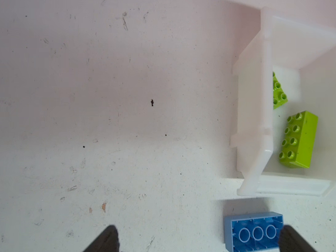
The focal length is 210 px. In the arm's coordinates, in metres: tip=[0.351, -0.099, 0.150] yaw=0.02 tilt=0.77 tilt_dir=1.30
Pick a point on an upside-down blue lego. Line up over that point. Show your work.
Upside-down blue lego: pixel (253, 232)
Going straight down, the gripper lands at: (161, 206)
Gap right in the picture ≈ 0.097 m
Gap up in the picture ≈ -0.025 m
Picture right, in the arm's axes = (cos(yaw), sin(yaw)) = (cos(0.02), sin(0.02)) = (1.000, 0.020)
Picture up, in the arm's axes = (-sin(yaw), cos(yaw)) = (-0.020, 1.000)
Move = gap right × picture right + gap up × picture up = 0.097 × (1.000, 0.020) + (-0.025) × (-0.020, 1.000) = (0.098, -0.023) m
New position = tip + move = (0.351, -0.099) + (0.098, -0.023) = (0.449, -0.122) m
Length of the move = √(0.098² + (-0.023)²) = 0.101 m
Lined up before moving (within 0.02 m)? 0.101 ≥ 0.02, so no
